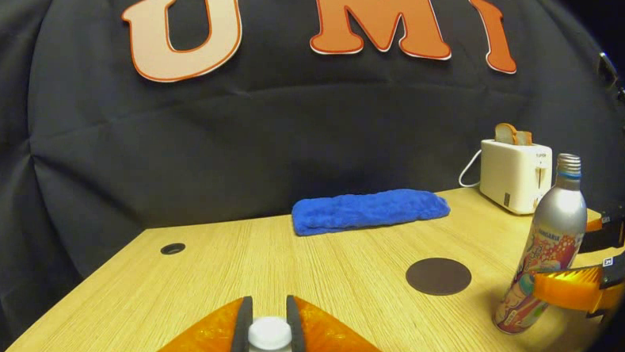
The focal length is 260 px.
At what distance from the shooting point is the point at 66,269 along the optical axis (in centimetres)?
39.3

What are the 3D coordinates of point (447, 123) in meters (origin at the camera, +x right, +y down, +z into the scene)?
(0.353, -0.155, 0.573)

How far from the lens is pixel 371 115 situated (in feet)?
1.791

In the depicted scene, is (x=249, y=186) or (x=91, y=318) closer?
(x=91, y=318)

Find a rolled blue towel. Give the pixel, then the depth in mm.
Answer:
(371, 211), 501 mm

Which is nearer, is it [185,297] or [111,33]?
[185,297]

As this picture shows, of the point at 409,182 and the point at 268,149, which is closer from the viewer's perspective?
the point at 268,149

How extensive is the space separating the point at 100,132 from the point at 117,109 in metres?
0.076

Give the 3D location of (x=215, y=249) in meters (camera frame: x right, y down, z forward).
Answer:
(-0.180, 0.157, 0.432)

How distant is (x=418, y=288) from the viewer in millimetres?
272

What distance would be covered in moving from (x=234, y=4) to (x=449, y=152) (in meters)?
0.658

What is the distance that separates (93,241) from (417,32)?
102.5cm

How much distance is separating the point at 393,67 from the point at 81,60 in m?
0.754

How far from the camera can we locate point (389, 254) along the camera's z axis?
371 millimetres

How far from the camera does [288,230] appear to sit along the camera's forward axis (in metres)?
0.506

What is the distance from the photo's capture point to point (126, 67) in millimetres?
417

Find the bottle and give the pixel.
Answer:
[548,244]

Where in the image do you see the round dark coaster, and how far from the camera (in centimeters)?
(438, 276), 29.3 centimeters

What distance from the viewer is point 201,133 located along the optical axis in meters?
0.503

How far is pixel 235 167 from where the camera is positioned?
1.785ft

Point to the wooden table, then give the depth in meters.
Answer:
(248, 260), 0.385 meters
